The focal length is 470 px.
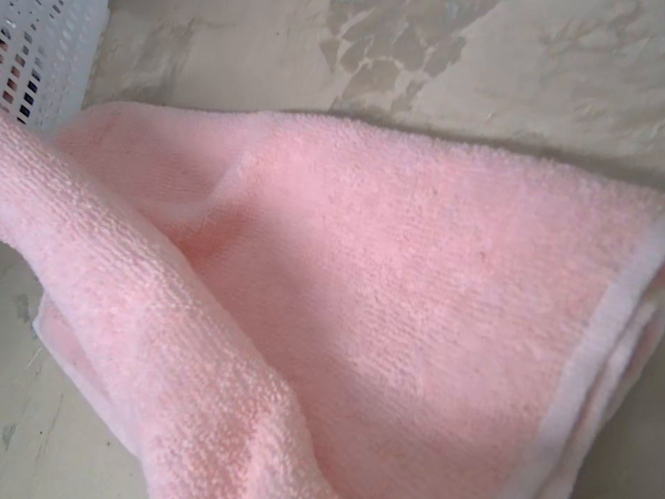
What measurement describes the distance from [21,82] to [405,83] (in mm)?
298

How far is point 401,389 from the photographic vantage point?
0.489 feet

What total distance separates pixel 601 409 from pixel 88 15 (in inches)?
19.02

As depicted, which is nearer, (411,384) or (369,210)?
(411,384)

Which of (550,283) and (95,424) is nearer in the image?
(550,283)

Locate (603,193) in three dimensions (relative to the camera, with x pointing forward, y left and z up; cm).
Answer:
(14.4, -8.1, 1.5)

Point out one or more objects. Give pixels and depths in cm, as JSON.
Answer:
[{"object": "pink towel", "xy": [354, 290], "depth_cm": 17.6}]

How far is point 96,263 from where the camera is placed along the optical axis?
16.8 cm

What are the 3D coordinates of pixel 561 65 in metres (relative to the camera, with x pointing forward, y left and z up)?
(0.187, -0.086, 0.064)

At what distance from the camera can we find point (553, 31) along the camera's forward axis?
19.5 centimetres

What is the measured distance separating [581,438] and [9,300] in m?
0.417

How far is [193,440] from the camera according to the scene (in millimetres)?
130

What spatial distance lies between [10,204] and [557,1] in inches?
9.09

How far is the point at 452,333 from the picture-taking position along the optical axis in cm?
14.9

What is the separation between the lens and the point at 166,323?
0.150 meters

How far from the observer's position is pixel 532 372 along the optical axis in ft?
0.435

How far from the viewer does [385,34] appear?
24.8 cm

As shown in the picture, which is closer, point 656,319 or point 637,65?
point 656,319
